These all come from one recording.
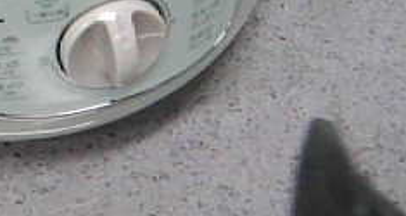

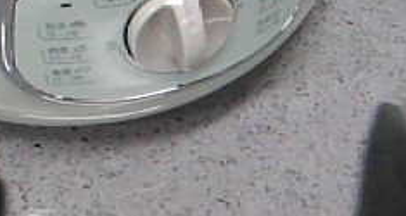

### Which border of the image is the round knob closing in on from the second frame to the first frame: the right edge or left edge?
Left edge.

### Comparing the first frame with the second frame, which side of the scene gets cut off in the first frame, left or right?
Left.

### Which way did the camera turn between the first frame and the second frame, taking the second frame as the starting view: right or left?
Right.

